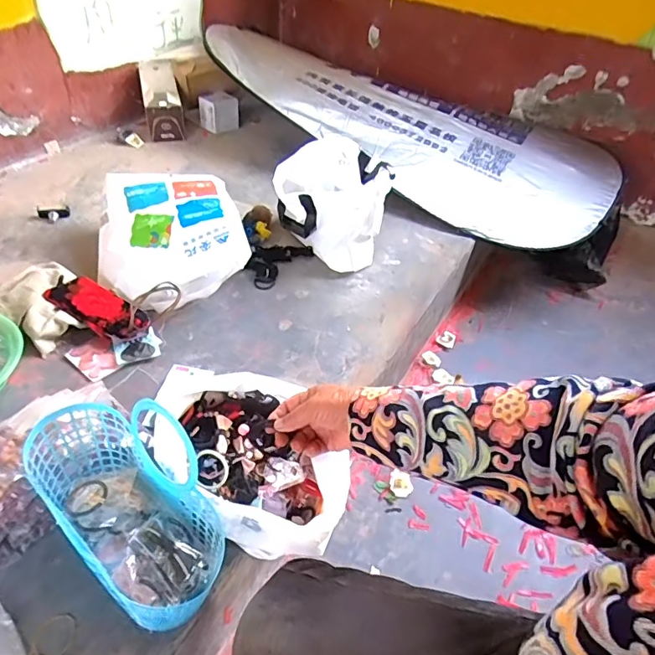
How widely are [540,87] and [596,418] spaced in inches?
71.48

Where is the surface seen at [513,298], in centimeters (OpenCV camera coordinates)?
(54.3, -8.4, 141.5)

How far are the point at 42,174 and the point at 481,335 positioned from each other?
1310mm

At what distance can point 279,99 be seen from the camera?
1.495m

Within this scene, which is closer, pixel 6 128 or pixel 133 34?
pixel 6 128

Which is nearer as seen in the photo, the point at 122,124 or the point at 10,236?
the point at 10,236

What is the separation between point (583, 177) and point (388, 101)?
68.8cm

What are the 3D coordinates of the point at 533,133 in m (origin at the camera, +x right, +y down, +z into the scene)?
(0.700, -0.660, 1.652)

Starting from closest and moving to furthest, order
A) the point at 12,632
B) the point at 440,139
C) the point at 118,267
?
the point at 12,632 → the point at 118,267 → the point at 440,139

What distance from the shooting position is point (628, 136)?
1.681 metres

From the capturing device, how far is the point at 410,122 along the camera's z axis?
1.620m

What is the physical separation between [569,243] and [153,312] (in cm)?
109.7

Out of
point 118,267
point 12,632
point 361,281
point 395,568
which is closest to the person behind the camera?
point 12,632

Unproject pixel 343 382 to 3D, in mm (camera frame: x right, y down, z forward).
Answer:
(30, 101, 898)

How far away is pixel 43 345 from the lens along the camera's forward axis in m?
0.869

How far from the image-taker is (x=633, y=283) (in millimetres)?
1531

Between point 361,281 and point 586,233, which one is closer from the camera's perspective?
point 361,281

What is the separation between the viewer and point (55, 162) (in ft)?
4.702

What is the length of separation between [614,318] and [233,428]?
1.230 metres

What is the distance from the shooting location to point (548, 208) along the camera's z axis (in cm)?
139.3

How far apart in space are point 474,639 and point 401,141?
56.28 inches

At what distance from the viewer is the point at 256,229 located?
120.9cm

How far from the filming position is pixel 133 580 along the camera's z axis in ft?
1.783
